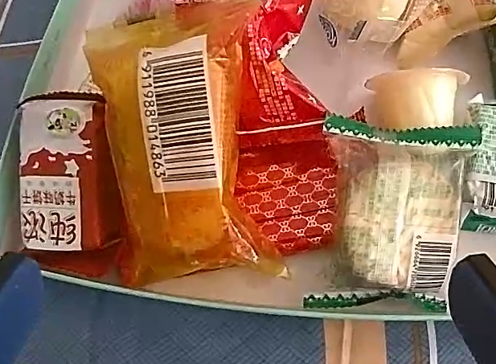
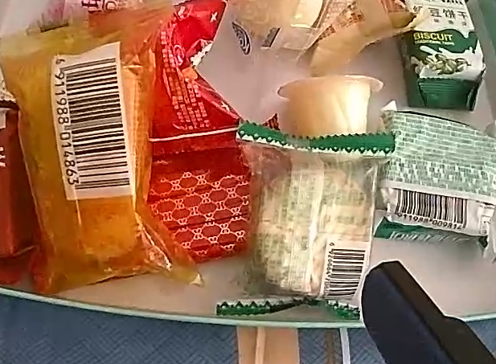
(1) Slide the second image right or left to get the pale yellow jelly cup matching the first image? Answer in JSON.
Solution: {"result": "right"}
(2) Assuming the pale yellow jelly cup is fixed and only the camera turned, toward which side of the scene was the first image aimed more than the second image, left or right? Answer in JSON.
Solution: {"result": "left"}
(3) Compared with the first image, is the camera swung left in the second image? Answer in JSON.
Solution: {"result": "no"}
